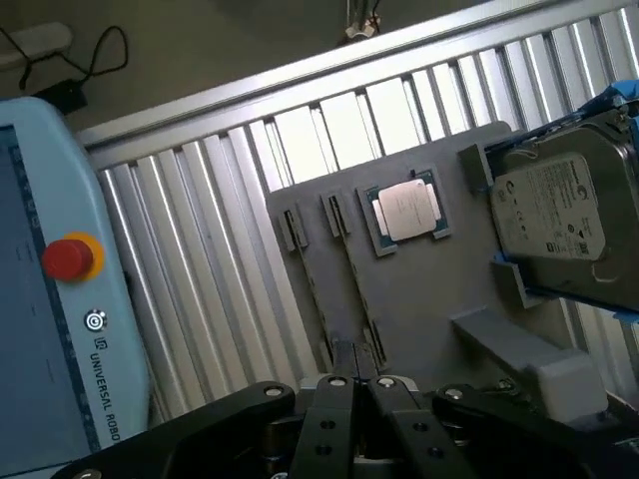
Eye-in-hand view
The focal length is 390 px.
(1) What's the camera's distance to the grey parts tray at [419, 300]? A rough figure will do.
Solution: 32cm, roughly.
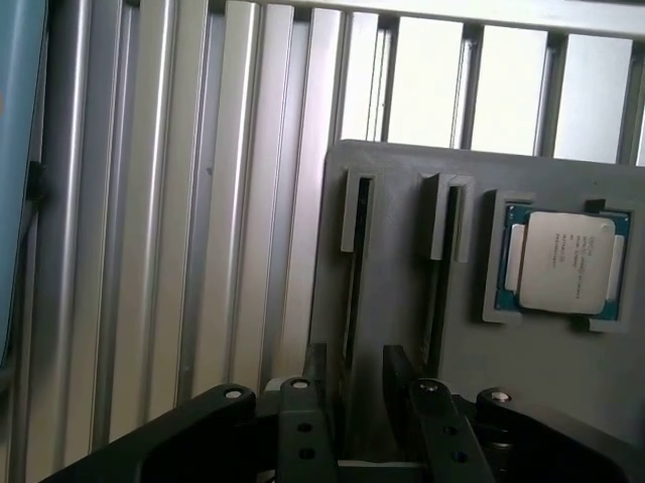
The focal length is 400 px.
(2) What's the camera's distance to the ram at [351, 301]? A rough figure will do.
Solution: 18cm, roughly.
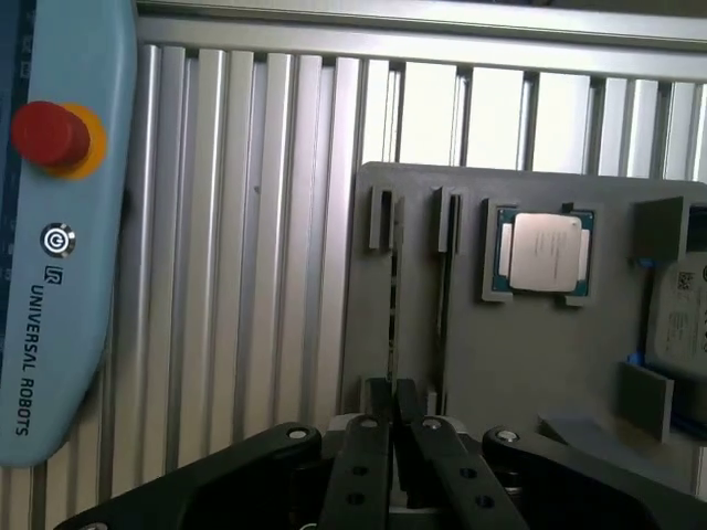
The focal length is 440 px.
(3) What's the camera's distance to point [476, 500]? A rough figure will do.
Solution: 7cm, roughly.
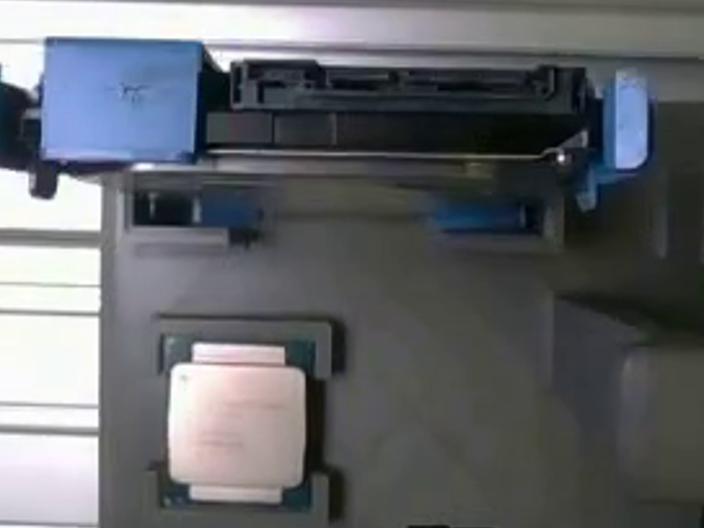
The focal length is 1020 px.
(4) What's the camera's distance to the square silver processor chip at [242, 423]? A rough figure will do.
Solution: 31cm, roughly.
